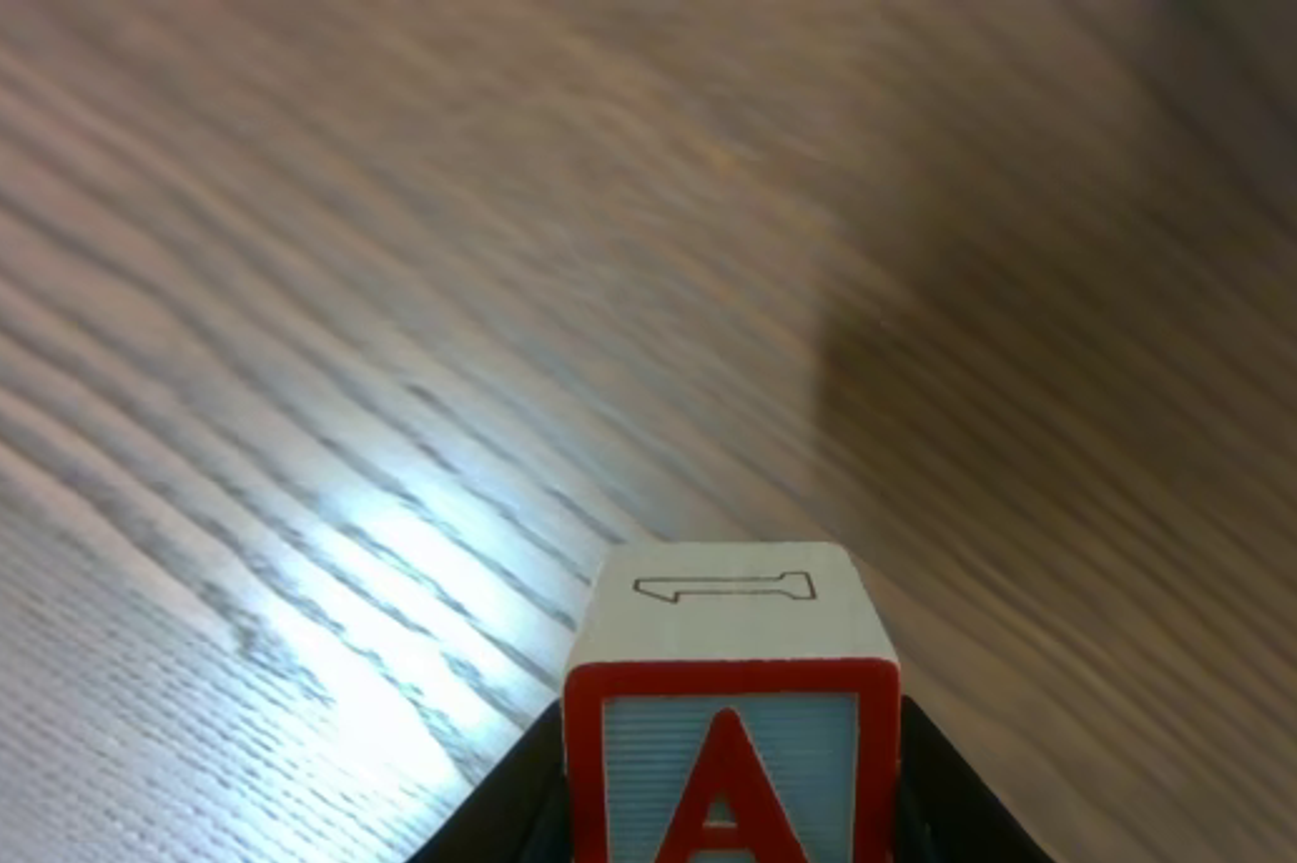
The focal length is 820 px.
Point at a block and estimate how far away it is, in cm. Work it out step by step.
Position in the image: (733, 663)
Endpoints: (563, 723), (896, 723)
Size in pixels = 896 - 563 = 333 px
Actual size ≈ 3.0 cm
Depth = focal length * actual size / size in pixels = 820 * 3.0 / 333 = 7.4 cm
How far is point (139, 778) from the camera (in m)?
0.176
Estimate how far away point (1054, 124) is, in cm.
14.9
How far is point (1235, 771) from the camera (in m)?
0.171
